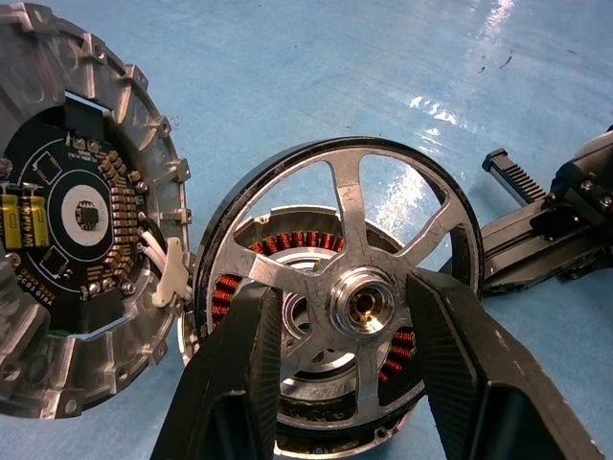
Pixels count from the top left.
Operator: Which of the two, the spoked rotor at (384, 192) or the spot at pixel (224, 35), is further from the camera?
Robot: The spot at pixel (224, 35) is farther.
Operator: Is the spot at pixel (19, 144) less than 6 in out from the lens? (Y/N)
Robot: Y
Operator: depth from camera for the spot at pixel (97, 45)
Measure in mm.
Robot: It's 98 mm away.
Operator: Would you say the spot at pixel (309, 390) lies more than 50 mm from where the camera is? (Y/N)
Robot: Y
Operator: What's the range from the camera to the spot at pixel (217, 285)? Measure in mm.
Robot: Maybe 97 mm.
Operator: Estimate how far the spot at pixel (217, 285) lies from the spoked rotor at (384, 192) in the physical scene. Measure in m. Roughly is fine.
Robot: I get 0.14 m.
